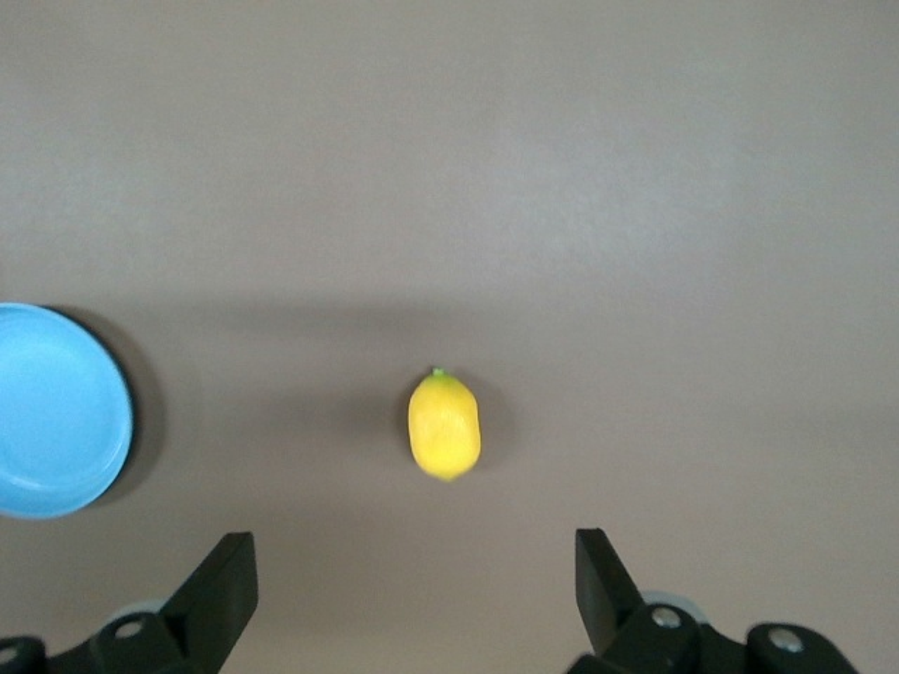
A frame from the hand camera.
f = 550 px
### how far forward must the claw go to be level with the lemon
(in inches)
10.2 inches

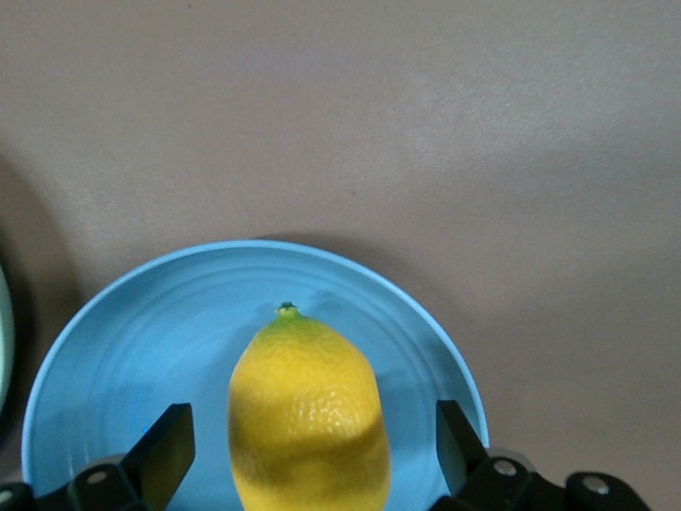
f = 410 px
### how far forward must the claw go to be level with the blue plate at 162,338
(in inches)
0.6 inches

